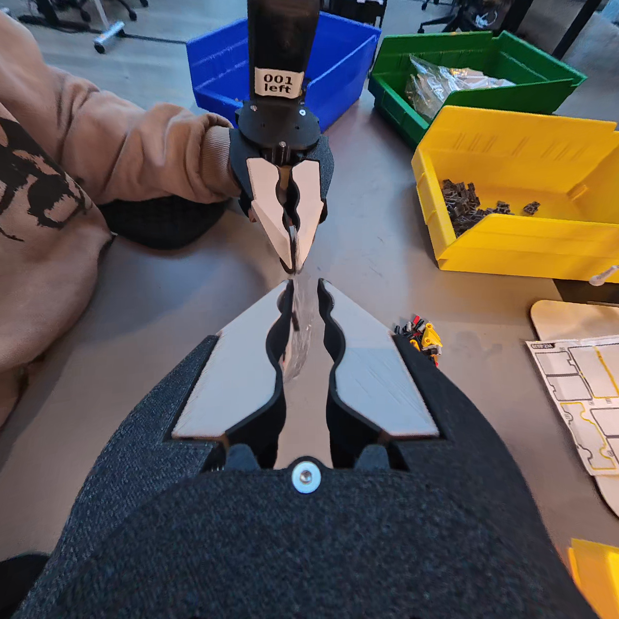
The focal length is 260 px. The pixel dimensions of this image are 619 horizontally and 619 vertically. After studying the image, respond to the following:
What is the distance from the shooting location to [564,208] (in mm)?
421

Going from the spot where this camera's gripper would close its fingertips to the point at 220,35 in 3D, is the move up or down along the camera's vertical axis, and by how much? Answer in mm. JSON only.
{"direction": "up", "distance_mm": 433}

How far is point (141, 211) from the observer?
327mm

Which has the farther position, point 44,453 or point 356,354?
point 44,453

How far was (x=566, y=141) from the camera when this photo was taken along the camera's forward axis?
37.5 cm

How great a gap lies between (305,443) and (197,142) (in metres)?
0.336

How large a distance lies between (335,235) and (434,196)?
13.6 centimetres

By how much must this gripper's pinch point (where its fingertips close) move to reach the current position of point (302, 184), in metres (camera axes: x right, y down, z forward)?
(-0.006, -0.092, 0.069)

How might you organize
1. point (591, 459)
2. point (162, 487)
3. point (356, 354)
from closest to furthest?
point (162, 487), point (356, 354), point (591, 459)

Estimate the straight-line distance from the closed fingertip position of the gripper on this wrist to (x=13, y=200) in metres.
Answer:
0.279

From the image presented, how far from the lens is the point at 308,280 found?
12.60 inches

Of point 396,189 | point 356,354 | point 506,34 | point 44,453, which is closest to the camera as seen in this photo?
point 356,354

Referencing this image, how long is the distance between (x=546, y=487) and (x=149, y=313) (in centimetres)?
41.7

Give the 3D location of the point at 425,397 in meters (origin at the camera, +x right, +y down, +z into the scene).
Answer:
(0.032, 0.025, 0.072)

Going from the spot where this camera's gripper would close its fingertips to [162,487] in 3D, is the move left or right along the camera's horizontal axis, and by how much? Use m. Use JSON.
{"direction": "left", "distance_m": 0.030}

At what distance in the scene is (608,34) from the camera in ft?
10.791

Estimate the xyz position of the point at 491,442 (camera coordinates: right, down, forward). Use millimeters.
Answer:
(43, 32, 62)

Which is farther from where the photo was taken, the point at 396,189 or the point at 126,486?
the point at 396,189

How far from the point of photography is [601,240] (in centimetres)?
27.3

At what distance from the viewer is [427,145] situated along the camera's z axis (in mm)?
386

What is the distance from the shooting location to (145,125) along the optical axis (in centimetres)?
28.9

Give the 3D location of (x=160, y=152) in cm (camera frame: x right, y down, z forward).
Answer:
(-17.0, -17.9, 29.7)

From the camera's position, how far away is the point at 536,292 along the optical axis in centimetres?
33.6

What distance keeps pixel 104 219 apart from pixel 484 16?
4729 millimetres

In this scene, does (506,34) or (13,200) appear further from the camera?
(506,34)

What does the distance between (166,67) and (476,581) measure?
2985 millimetres

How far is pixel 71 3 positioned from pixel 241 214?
3865mm
